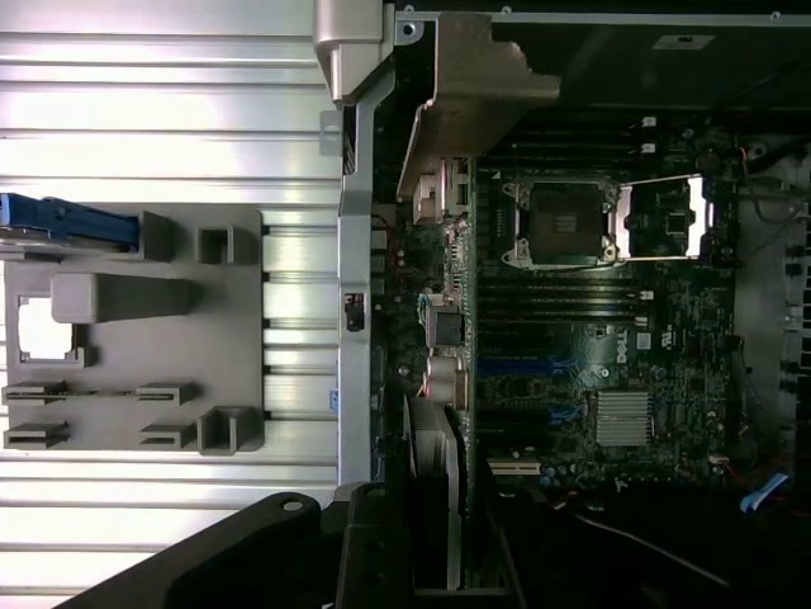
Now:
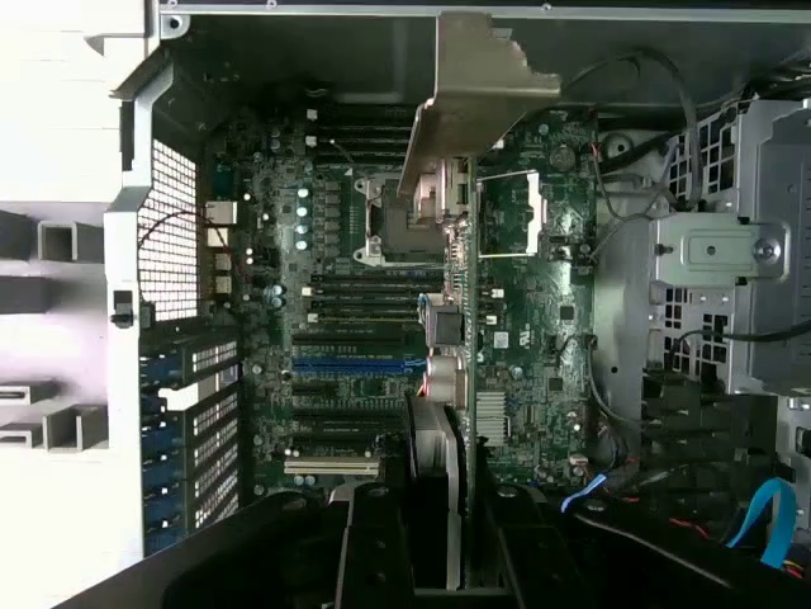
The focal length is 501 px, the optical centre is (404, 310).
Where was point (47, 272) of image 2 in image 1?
[188, 274]
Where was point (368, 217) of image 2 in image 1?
[517, 220]
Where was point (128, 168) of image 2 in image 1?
[348, 172]
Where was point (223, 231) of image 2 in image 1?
[383, 233]
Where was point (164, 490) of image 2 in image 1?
hidden
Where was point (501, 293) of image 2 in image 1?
[651, 295]
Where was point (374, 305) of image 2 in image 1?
[520, 306]
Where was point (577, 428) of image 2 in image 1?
[720, 427]
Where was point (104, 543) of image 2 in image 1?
hidden
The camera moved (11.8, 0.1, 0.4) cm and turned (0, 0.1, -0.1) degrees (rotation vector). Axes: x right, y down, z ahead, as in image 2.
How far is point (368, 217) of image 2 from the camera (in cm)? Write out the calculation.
Match in image 1: (517, 220)
Lens distortion: small
With the camera's turn undone = (517, 220) rotated by (0, -0.1, 0.1) degrees = (516, 220)
Disparity in x = 516 - 368 = 148 px
Pixels from centre = 516 - 404 = 112 px
Depth = (focal length * move right - pixels from centre * move ahead) / disparity = (501 * 11.8 - 112 * 0.4) / 148 = (5911.8 - 44.8) / 148 = 5867 / 148 = 39.6 cm
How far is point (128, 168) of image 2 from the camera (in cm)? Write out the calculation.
Match in image 1: (348, 172)
Lens distortion: small
With the camera's turn undone = (348, 172) rotated by (0, -0.1, 0.1) degrees = (347, 172)
Disparity in x = 347 - 128 = 219 px
Pixels from centre = 347 - 404 = -57 px
Depth = (focal length * move right - pixels from centre * move ahead) / disparity = (501 * 11.8 - (-57) * 0.4) / 219 = (5911.8 - (-22.8)) / 219 = 5934.6 / 219 = 27.1 cm
